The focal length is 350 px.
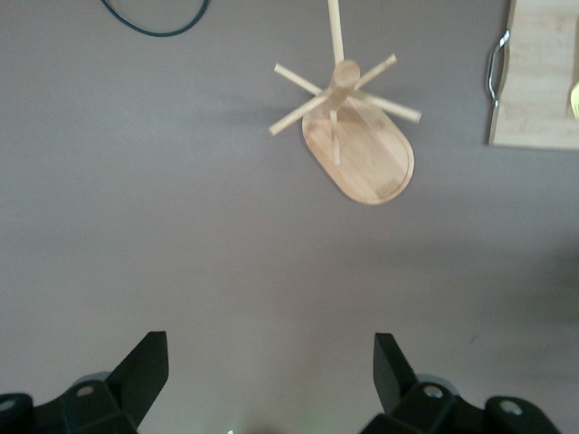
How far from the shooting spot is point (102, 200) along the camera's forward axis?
0.643m

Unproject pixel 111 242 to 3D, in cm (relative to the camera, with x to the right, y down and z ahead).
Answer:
(-34.0, 4.1, 65.7)

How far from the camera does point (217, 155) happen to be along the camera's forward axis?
24.38 inches

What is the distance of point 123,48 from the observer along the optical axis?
59.4cm

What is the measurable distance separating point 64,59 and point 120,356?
1.852ft

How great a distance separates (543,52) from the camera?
1.804ft

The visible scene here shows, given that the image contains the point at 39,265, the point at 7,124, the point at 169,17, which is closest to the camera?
the point at 169,17

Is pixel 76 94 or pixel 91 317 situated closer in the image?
pixel 76 94

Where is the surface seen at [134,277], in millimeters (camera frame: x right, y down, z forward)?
(-302, 108, 667)

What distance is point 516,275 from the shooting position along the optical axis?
63.3cm

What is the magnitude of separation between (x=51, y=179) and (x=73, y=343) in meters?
0.328

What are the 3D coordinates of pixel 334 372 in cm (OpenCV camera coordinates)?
(8.2, 29.9, 68.5)

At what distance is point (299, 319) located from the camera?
2.190 ft

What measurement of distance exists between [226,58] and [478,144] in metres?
0.451

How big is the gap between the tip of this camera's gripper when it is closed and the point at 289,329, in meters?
0.529

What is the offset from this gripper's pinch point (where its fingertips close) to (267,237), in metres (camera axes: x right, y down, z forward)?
(-0.035, -0.032, 0.477)

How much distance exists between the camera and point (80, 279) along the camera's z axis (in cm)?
67.3

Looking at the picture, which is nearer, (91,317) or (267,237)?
(267,237)

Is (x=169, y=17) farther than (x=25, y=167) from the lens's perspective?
No

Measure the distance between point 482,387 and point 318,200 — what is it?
19.18 inches

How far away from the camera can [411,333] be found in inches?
26.09

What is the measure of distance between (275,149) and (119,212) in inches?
12.26

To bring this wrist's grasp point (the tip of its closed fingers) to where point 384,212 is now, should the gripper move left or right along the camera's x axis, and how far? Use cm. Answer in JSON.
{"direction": "right", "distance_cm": 17.3}

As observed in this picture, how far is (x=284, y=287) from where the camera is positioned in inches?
25.88

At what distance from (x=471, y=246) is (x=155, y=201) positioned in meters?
0.579

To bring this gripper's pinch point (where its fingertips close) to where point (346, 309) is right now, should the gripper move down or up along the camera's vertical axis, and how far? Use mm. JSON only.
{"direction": "down", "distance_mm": 105}

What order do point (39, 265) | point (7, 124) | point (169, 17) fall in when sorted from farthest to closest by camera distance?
point (39, 265), point (7, 124), point (169, 17)
